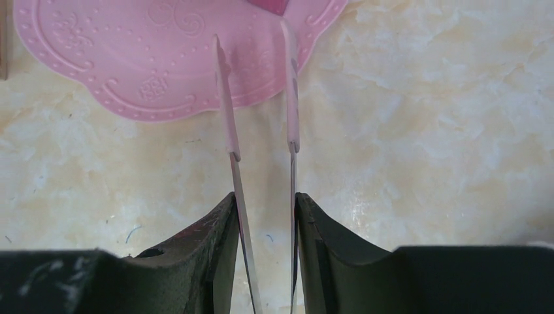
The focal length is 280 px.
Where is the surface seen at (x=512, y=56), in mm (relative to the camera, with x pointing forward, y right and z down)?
(208, 175, -76)

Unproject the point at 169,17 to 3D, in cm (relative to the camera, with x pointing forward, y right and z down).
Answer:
(22.1, -8.5, -11.1)

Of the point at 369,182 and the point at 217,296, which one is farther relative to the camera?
the point at 369,182

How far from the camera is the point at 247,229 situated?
21.3 centimetres

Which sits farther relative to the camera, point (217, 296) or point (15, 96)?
point (15, 96)

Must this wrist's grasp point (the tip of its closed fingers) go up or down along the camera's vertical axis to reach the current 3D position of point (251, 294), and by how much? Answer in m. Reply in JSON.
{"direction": "down", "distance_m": 0.081}

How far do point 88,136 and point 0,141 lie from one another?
0.247 feet

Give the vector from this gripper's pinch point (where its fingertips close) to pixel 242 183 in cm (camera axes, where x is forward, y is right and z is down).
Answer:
(6.6, -2.2, -0.2)

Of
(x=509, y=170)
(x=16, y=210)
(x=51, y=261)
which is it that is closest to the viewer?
(x=51, y=261)

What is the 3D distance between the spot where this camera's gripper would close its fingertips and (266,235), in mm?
74

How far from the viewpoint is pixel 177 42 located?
0.219 metres

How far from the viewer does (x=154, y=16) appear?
221 millimetres

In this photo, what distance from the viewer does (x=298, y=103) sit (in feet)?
0.704

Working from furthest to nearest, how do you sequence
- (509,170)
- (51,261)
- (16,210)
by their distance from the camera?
1. (16,210)
2. (509,170)
3. (51,261)

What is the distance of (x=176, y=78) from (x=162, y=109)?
0.091 ft

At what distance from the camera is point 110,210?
0.221m

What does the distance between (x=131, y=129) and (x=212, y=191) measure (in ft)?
0.269

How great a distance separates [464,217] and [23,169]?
346 millimetres

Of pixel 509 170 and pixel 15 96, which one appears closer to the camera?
pixel 509 170

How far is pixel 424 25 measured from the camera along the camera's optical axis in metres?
0.213

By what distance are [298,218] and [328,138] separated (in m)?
0.101

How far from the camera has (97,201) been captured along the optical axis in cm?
22.2

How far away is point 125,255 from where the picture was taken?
0.718ft

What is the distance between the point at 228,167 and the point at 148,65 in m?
0.102

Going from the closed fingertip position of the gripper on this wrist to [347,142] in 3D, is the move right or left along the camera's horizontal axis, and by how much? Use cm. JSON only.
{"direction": "right", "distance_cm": 5.7}

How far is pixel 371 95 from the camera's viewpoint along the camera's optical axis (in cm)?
21.3

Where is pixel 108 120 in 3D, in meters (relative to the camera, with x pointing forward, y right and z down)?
(0.225, -0.136, -0.031)
